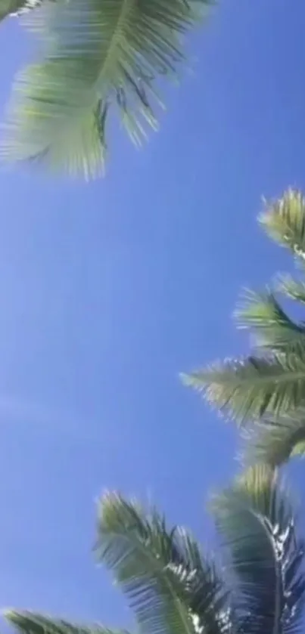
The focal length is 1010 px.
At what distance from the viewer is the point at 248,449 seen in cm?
1073

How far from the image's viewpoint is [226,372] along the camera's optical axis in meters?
10.3

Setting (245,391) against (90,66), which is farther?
(245,391)

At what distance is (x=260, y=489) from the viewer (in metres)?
9.55

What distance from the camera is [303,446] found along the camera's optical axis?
1070 centimetres

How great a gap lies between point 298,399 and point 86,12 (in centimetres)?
535

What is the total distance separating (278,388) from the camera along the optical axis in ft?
32.6

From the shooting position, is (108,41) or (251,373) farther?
(251,373)

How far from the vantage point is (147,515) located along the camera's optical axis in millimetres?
9195

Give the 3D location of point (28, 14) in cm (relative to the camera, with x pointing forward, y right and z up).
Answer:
(555, -68, 167)

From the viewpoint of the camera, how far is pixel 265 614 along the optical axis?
29.0ft

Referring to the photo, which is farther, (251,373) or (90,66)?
(251,373)

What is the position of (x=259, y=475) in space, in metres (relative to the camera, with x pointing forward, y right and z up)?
(9.84, 1.04, -1.56)

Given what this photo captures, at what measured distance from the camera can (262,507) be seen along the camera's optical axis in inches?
371

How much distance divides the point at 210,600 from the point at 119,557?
2.94 ft

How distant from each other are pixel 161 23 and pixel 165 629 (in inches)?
213

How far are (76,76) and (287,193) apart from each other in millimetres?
5445

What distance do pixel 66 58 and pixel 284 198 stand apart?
17.9ft

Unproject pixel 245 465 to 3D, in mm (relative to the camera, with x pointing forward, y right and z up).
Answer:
(10664, 987, -1580)

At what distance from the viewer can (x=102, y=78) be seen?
18.3ft

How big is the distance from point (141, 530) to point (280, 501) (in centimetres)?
141
